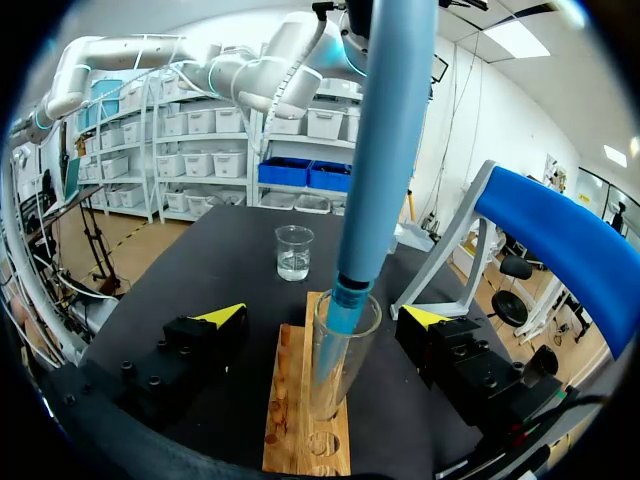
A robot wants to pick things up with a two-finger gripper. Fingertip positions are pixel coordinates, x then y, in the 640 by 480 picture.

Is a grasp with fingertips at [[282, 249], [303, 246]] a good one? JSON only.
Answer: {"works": false, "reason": "too_narrow"}

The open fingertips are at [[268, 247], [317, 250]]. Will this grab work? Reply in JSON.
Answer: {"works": true}

